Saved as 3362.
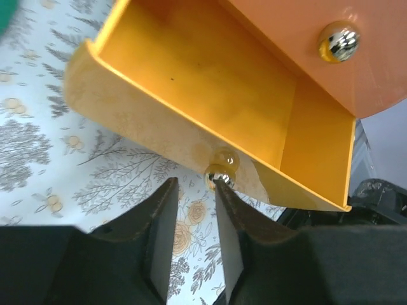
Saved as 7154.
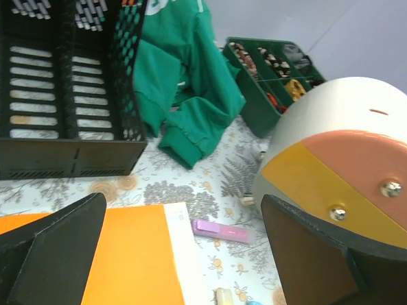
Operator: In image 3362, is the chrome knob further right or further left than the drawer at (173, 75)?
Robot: right
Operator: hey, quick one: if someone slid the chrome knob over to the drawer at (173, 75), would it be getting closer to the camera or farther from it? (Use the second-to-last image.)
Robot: farther
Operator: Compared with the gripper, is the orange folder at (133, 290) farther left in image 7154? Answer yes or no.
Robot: yes
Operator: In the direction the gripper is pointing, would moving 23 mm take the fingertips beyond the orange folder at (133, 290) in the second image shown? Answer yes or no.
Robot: yes
